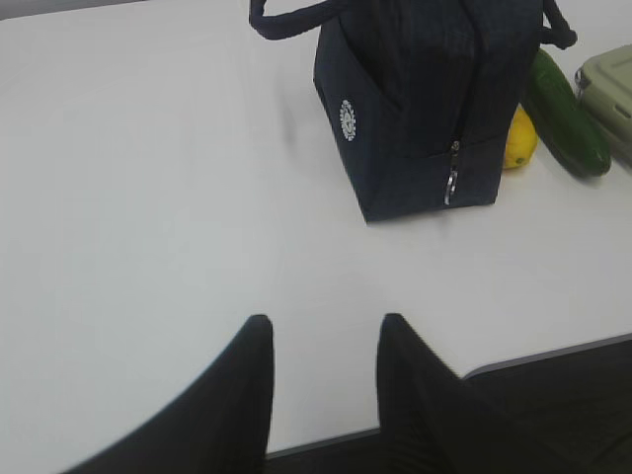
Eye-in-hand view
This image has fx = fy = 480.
Prompt: So how far away from us is pixel (445, 358) in this picture in meters?
Response: 0.367

Prompt: does pixel (121, 284) exceed 0.2 metres in distance from the camera
Return a boolean.
Response: True

Prompt: How much distance separates the camera from the bag at (415, 118) in meters?
Response: 0.348

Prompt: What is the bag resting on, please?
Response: A white table top

Prompt: Pixel (243, 313) — depth in meters?
Response: 0.393

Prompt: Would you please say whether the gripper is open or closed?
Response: The gripper is open, with a gap between its two fingers.

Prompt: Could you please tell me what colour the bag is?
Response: Dark navy blue

